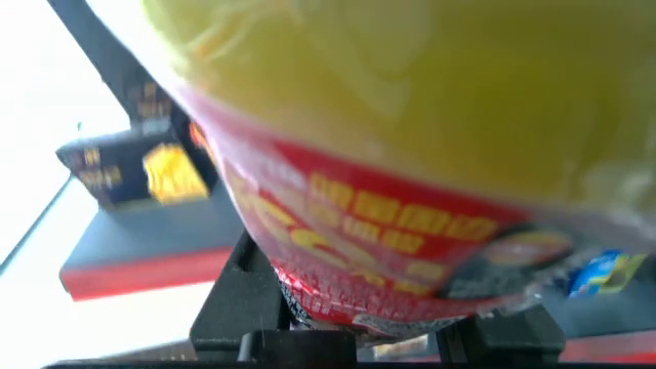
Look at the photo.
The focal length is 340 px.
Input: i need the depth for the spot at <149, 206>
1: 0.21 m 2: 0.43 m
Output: 2
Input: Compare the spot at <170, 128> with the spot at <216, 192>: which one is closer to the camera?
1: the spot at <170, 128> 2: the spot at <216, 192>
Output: 1
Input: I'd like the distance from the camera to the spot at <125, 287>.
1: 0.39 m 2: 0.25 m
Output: 1
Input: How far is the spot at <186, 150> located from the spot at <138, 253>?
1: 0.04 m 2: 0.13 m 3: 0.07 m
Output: 2
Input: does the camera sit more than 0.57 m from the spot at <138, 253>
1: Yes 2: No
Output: 2
